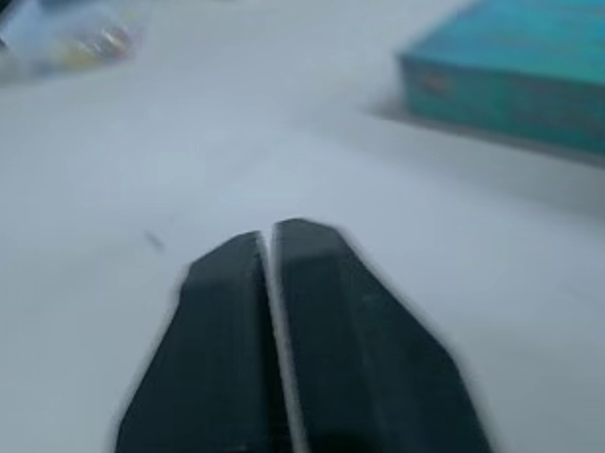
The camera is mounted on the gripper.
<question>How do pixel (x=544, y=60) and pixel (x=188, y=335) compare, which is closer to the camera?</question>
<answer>Pixel (x=188, y=335).</answer>
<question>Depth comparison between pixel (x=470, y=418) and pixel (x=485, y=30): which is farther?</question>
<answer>Pixel (x=485, y=30).</answer>
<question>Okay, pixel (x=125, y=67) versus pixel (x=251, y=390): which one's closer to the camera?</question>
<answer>Pixel (x=251, y=390).</answer>
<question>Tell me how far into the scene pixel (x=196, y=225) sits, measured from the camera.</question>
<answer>About 12.9 inches.</answer>
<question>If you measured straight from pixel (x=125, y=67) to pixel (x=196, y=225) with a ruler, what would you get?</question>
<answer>About 8.9 inches.</answer>
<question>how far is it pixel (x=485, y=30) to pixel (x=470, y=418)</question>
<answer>About 12.1 inches.</answer>
